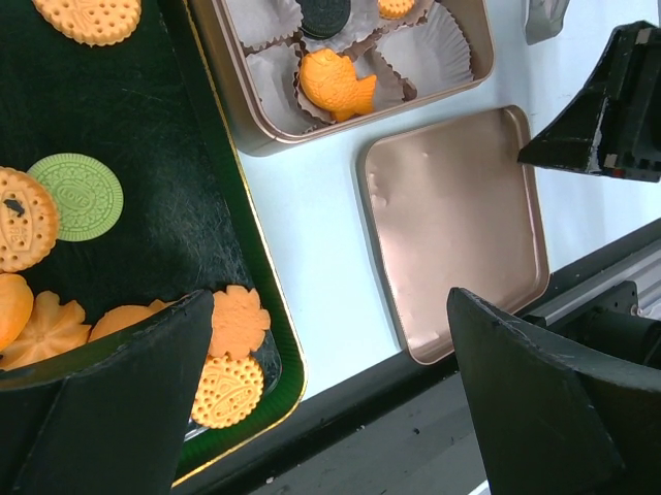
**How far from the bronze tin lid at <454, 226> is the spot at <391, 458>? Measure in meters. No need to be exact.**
0.20 m

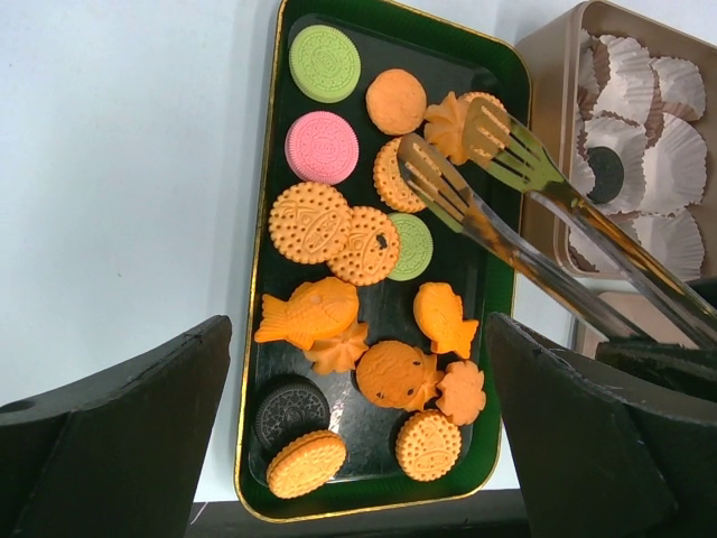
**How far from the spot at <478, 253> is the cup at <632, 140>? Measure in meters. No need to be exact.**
0.17 m

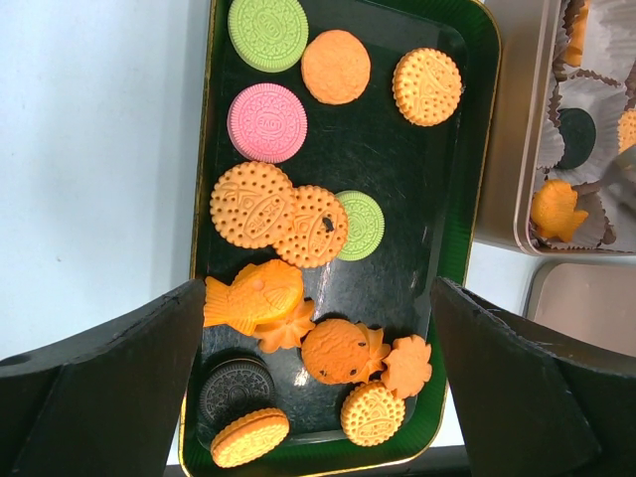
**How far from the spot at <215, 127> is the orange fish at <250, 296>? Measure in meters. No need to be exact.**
0.10 m

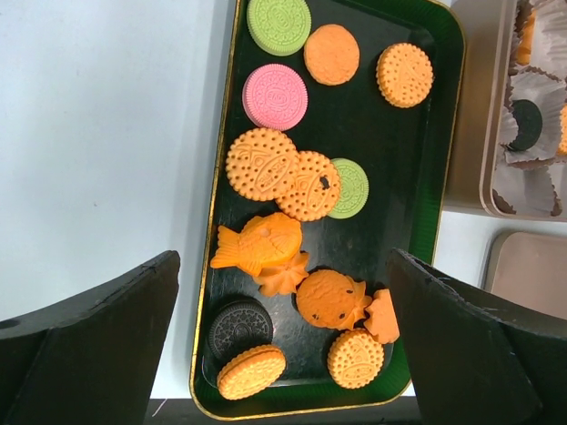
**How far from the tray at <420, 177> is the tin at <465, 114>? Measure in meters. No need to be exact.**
0.06 m

